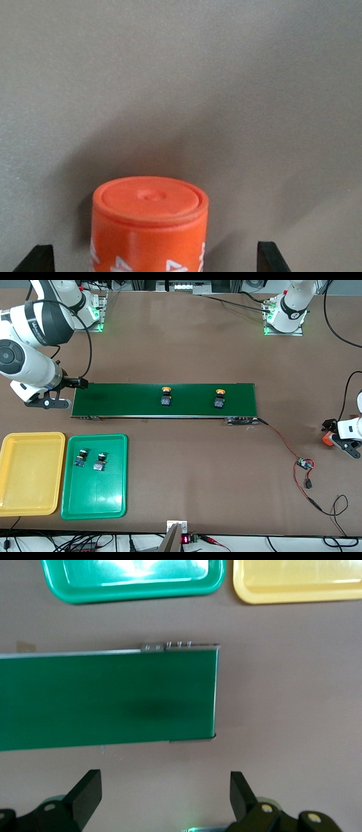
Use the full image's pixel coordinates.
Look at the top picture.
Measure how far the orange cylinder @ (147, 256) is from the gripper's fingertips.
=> 42mm
